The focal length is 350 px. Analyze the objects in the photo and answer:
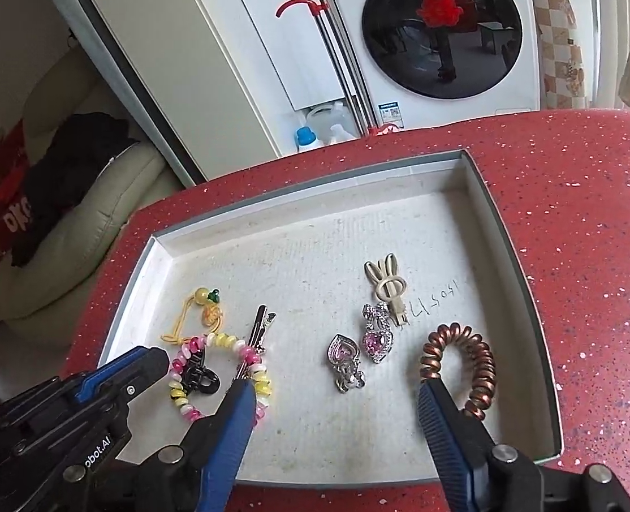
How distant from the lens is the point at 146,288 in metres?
0.293

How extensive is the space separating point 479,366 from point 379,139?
0.871ft

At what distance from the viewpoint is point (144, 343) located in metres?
0.269

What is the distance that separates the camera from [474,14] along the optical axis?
0.778 m

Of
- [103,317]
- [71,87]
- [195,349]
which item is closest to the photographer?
[195,349]

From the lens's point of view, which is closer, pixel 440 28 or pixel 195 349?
pixel 195 349

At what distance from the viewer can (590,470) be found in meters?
0.052

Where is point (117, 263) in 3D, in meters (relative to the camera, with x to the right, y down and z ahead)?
(-0.252, 0.002, 0.394)

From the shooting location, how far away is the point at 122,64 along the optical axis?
750 mm

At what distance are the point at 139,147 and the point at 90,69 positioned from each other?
53.2 centimetres

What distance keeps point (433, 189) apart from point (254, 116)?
0.741 m

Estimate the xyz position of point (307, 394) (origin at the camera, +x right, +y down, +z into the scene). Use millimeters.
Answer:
(-5, 77, 185)

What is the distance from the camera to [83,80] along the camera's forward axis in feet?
3.384

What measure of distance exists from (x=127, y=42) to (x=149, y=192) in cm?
45.4

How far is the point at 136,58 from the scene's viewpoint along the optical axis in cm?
73.4

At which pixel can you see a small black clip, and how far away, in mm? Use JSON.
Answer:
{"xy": [201, 374], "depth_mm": 204}

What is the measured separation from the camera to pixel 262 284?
10.17 inches

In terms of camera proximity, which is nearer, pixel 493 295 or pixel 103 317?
pixel 493 295
